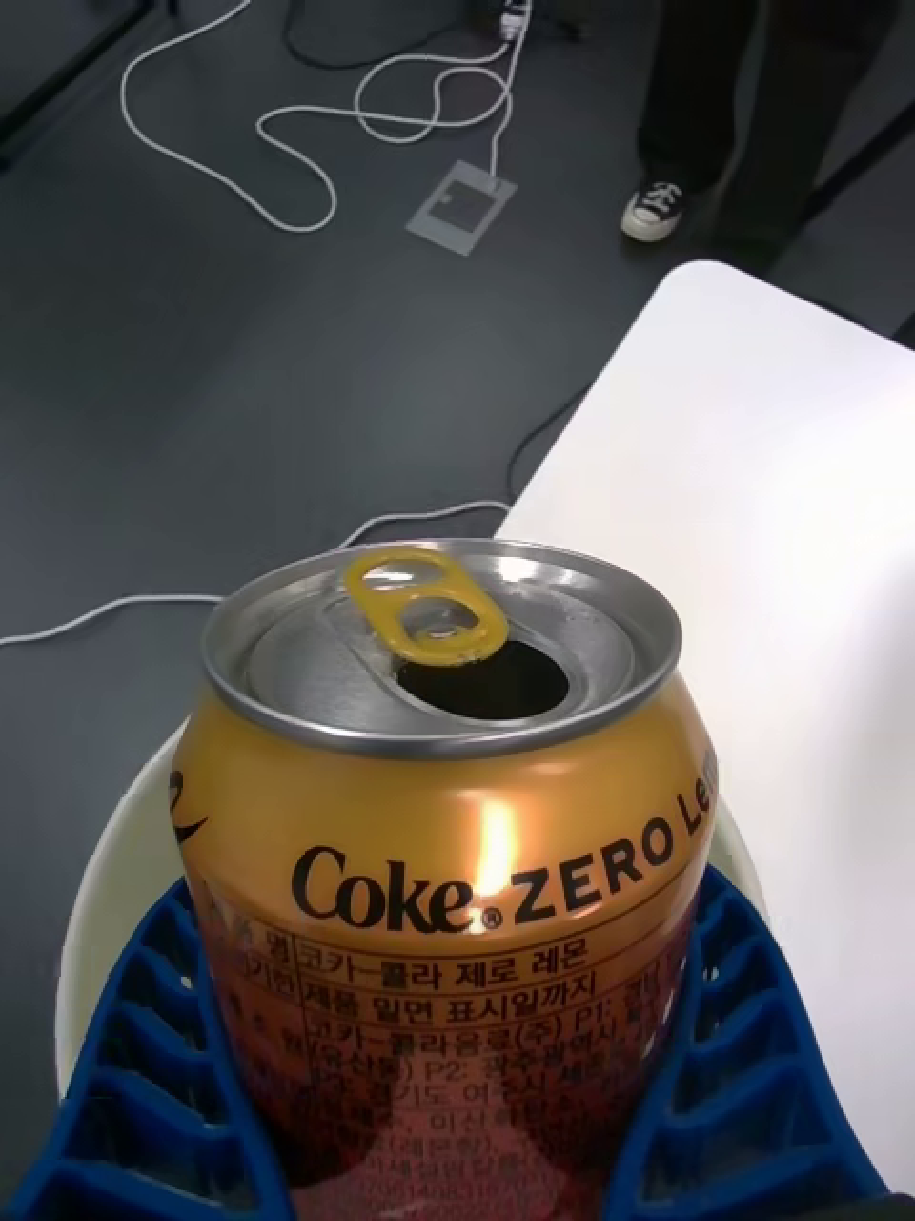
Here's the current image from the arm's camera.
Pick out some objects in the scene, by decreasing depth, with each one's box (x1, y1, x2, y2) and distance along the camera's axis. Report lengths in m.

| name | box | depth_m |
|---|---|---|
| black cable | [282, 0, 465, 71] | 1.894 |
| black sneaker | [621, 179, 686, 242] | 1.544 |
| black cable | [505, 382, 593, 504] | 1.447 |
| cream round bin | [55, 727, 766, 1097] | 0.238 |

